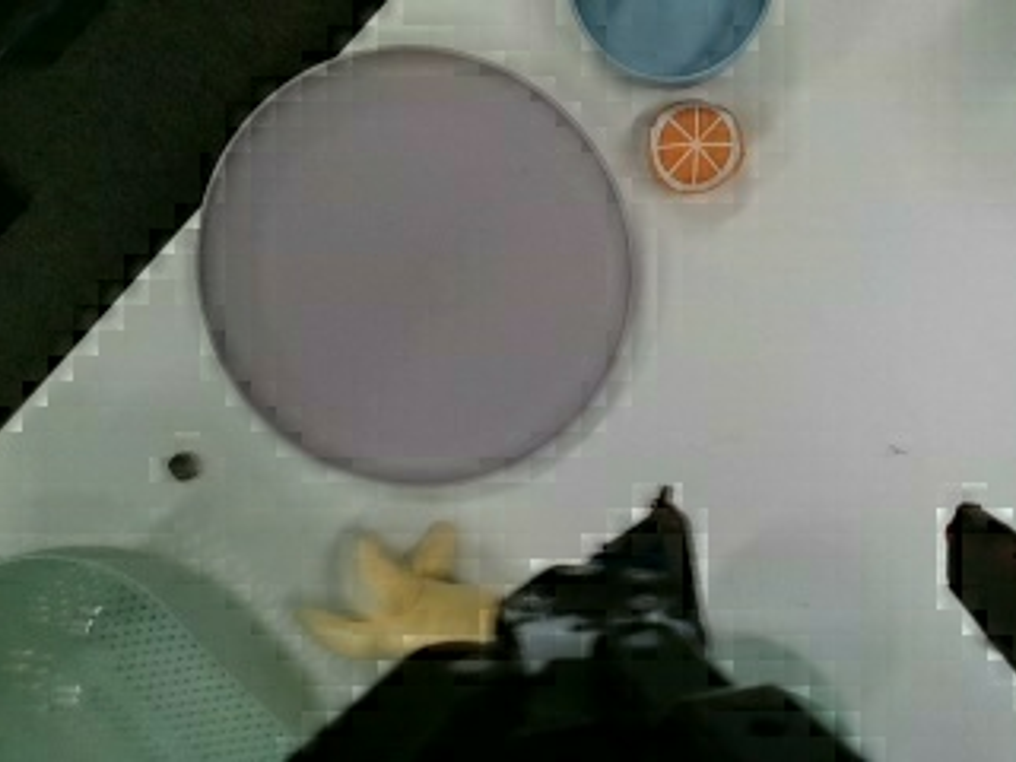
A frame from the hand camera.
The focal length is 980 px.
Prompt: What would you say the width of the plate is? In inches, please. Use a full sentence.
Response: The estimated width of the plate is 8.3 inches.

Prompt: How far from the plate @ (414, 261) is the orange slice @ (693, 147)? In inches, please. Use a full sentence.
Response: Taking depth into account, the orange slice and the plate are 5.9 inches apart.

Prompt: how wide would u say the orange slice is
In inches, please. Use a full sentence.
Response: Width-wise, the orange slice comes in at 1.8 inches.

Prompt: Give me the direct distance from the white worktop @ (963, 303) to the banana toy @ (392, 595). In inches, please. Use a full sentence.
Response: Between the white worktop and the banana toy, the distance is 12.7 inches.

